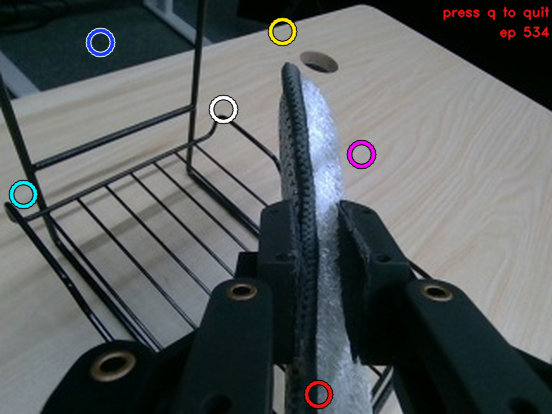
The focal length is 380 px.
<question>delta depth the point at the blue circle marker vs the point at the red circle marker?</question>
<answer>55.8 in</answer>
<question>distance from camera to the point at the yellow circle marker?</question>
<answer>19.1 in</answer>
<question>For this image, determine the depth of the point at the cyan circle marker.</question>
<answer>9.8 in</answer>
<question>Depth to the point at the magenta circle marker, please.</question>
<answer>14.3 in</answer>
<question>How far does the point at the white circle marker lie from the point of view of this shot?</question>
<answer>14.0 in</answer>
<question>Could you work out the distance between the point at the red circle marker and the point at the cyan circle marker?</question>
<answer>9.7 in</answer>
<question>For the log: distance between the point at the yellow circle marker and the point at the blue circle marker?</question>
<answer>51.5 in</answer>
